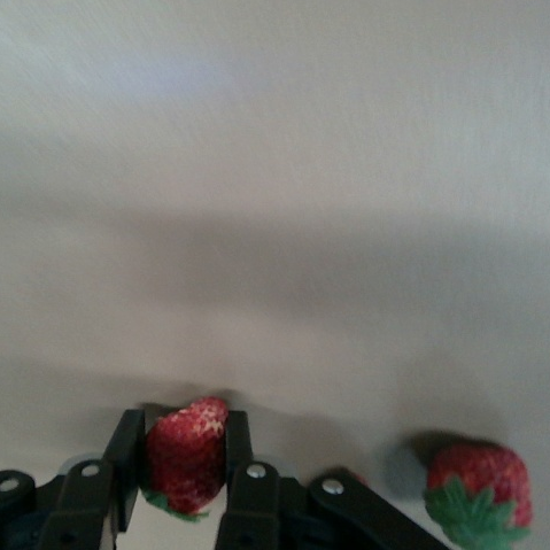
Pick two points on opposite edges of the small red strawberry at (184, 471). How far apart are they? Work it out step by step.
True size: about 3.2 cm
Opposite edges: (183, 513), (188, 407)
Size in pixels = sqrt((188 - 183)^2 + (513 - 407)^2) = 106 px
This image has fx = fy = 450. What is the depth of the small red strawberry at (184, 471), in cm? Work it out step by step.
Depth = focal length * true size / size in pixels = 450 * 3.2 / 106 = 13.6 cm
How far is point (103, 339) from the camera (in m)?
0.156
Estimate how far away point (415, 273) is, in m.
0.146
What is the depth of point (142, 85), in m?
0.133
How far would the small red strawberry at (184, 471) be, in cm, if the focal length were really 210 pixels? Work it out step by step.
Depth = focal length * true size / size in pixels = 210 * 3.2 / 106 = 6.3 cm
